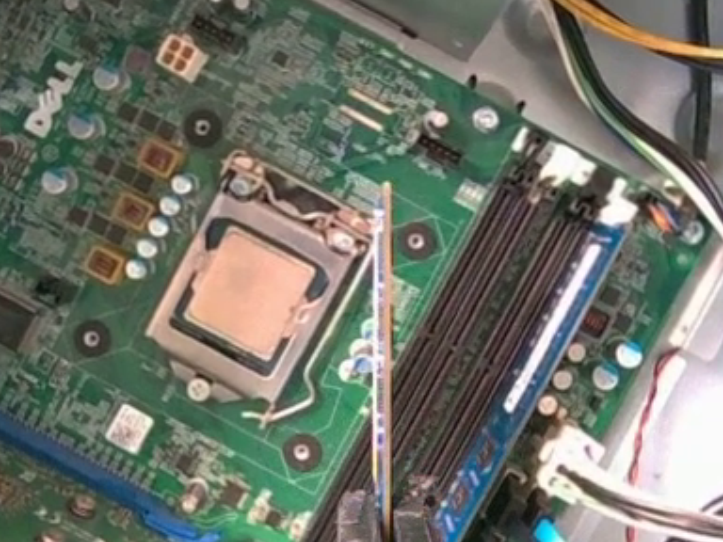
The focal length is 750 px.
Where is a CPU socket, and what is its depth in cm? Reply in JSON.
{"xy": [255, 296], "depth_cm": 22.8}
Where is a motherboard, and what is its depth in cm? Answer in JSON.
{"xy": [83, 396], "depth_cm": 23.5}
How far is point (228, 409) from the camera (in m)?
0.235
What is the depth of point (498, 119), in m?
0.229
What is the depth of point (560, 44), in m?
0.222
